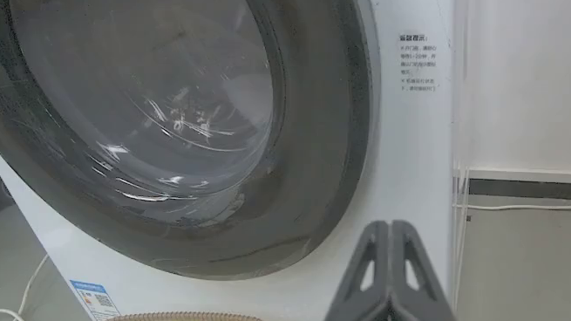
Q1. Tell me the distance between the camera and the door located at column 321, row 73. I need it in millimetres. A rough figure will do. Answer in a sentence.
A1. Looking through the camera, the door located at column 321, row 73 is about 330 millimeters away.

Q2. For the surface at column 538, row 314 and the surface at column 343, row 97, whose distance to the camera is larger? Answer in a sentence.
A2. Of the surface at column 538, row 314 and the surface at column 343, row 97, the one with the larger depth is the surface at column 538, row 314.

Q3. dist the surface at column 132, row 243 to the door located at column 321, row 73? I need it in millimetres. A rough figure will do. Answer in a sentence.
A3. The Euclidean distance from the surface at column 132, row 243 to the door located at column 321, row 73 measures 342 millimeters.

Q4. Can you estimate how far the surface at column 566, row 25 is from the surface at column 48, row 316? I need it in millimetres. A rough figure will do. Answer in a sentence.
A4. The distance of the surface at column 48, row 316 from the surface at column 566, row 25 is about 1118 millimeters.

